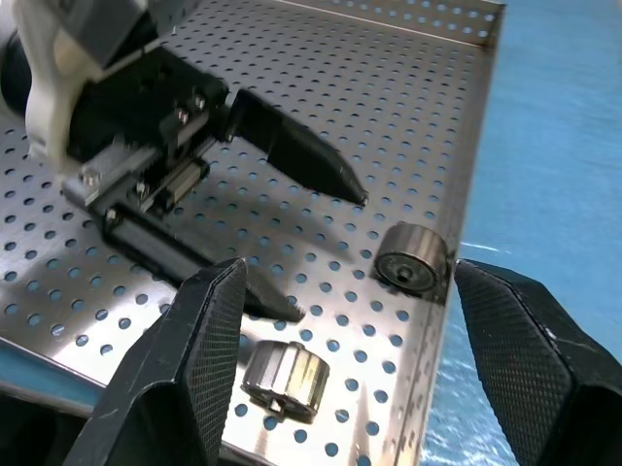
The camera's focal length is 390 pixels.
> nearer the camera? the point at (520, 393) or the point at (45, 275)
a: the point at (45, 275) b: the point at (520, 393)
b: the point at (520, 393)
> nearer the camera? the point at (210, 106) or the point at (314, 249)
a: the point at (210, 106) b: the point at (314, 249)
a: the point at (210, 106)
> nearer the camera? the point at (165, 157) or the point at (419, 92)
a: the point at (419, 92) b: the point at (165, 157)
b: the point at (165, 157)
